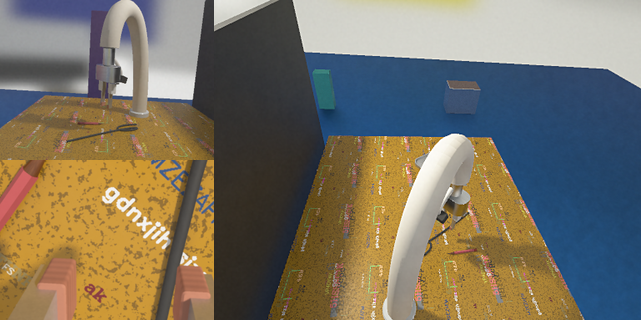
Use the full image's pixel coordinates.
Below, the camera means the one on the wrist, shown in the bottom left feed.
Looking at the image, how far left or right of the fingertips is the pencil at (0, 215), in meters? Left by 0.069 m.
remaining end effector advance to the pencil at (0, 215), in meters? Approximately 0.080 m.
